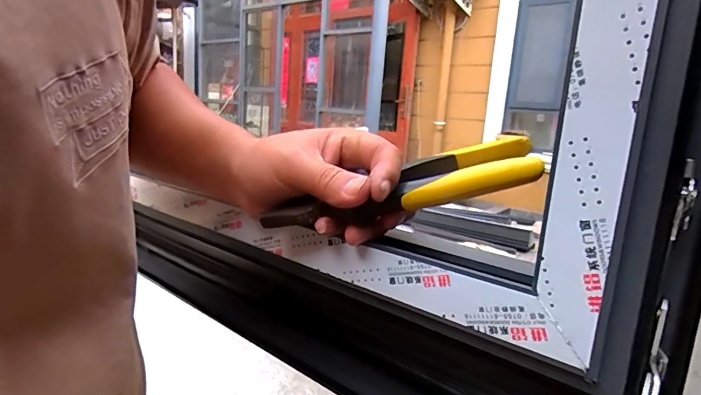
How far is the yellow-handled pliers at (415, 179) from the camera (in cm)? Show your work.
Edge pixels: (259, 224), (535, 154)
Real span parallel to the image plane ≈ 19.9 cm
Span in the image = √((535 − 259)² + (224 − 154)²) = 285 px
Focal length ≈ 430 px
Distance = focal length × real span ÷ span in the image = 430 × 19.9 ÷ 285 = 30.0 cm
